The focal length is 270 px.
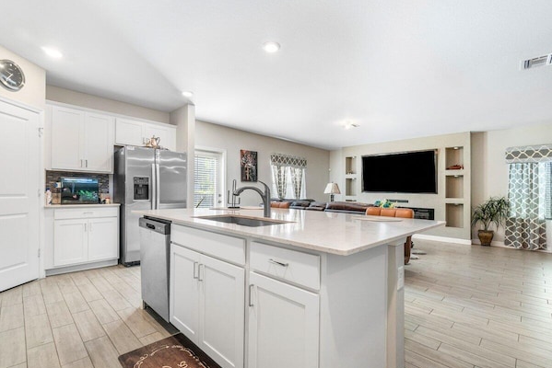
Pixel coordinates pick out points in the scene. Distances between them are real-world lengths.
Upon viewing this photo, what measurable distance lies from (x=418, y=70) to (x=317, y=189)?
5713 mm

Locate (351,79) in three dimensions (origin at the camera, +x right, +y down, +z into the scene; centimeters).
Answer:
(94, -130, 335)

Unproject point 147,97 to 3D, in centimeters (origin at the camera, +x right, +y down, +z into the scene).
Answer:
(-198, -135, 421)

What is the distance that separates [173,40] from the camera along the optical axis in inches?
102

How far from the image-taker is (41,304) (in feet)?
8.65

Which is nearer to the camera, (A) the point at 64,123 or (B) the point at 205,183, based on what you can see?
(A) the point at 64,123

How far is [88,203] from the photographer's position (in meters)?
4.05

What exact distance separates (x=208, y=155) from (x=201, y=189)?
29.9 inches

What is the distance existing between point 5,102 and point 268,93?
9.86ft

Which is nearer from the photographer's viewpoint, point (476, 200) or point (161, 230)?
point (161, 230)

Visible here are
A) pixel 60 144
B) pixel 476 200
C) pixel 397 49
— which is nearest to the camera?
pixel 397 49

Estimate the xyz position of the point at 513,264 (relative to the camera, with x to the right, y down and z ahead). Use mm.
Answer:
(3765, 1275, 4287)

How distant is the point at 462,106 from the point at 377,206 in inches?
81.4

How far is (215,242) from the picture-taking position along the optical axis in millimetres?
1672

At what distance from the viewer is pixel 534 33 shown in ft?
7.55

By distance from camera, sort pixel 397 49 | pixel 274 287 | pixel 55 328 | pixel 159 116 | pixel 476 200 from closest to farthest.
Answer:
pixel 274 287 < pixel 55 328 < pixel 397 49 < pixel 159 116 < pixel 476 200

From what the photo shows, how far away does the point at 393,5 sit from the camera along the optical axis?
1987 mm

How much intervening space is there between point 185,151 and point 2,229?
2.40 metres

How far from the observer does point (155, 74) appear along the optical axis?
3.38m

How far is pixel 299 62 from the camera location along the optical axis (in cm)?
294

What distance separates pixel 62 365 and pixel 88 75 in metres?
3.25

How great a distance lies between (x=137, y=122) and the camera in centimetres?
436

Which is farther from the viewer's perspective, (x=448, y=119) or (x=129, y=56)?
(x=448, y=119)
